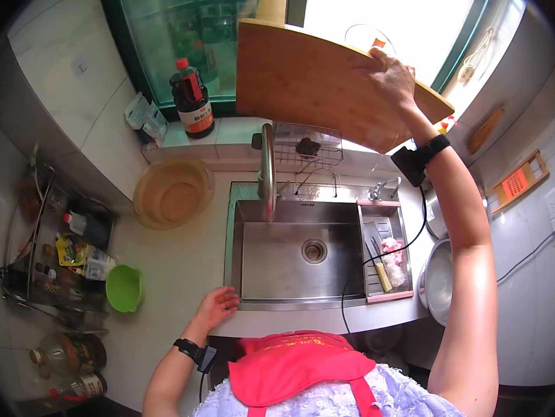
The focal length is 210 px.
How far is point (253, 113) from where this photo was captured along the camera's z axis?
1.821 feet

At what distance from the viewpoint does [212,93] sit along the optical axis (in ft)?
2.313

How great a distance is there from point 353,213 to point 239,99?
2.517 feet

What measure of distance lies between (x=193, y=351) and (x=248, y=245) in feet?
2.293

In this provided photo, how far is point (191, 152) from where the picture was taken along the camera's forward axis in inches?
26.68

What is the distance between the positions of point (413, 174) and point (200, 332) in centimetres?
54.6

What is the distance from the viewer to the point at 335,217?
3.419ft

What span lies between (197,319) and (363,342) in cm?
107.8

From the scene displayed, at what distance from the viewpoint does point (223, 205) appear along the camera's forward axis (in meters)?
0.716

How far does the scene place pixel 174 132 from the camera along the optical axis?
4.208ft

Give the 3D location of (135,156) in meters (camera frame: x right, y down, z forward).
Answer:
(-0.505, -0.190, 0.629)

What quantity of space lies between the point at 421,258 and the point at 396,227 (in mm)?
163

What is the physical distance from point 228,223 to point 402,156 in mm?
568

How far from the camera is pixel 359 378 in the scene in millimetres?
186

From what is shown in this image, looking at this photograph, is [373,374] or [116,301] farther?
[116,301]

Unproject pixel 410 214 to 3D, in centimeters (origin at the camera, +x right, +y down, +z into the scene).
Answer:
(55.0, 1.7, 76.0)

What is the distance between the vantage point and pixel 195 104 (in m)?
0.561

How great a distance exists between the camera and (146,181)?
67.0 cm

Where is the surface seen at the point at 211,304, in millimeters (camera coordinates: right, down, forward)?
(-167, 239, 479)
